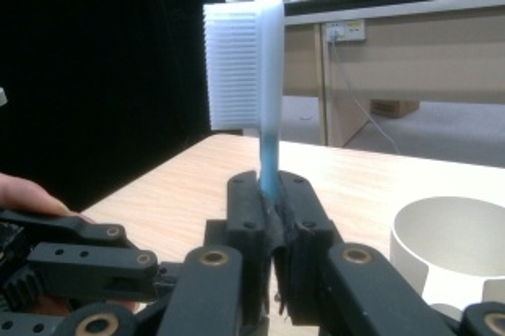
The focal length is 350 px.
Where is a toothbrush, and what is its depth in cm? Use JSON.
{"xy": [244, 25], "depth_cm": 8.1}
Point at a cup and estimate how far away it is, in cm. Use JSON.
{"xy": [470, 250], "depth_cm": 23.0}
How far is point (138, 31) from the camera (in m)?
1.34
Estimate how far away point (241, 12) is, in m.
0.08
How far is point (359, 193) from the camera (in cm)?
41.4
